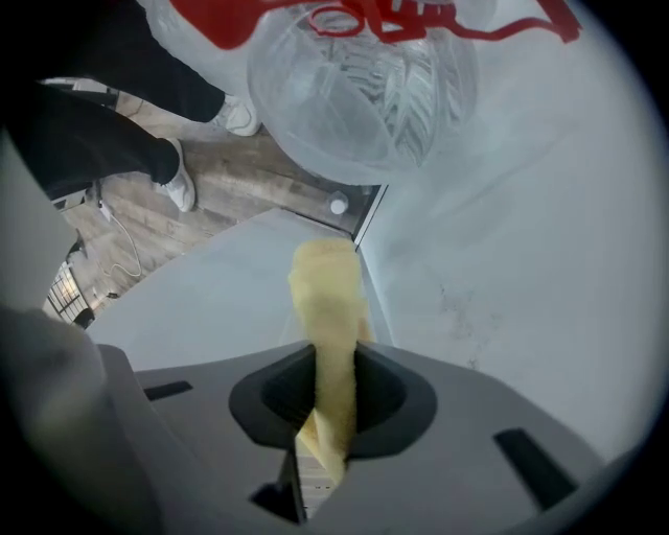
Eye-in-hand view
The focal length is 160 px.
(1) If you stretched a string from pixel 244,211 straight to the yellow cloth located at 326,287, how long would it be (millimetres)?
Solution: Looks like 541 millimeters.
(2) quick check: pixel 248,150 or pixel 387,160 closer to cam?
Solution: Pretty sure it's pixel 387,160.
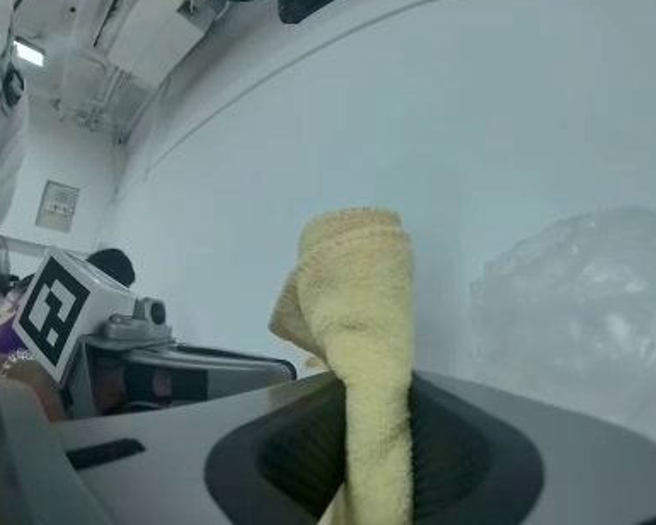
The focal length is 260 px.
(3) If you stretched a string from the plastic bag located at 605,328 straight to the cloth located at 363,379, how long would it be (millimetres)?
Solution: Looks like 133 millimeters.
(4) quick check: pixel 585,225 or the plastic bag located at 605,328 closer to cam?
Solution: Pretty sure it's the plastic bag located at 605,328.
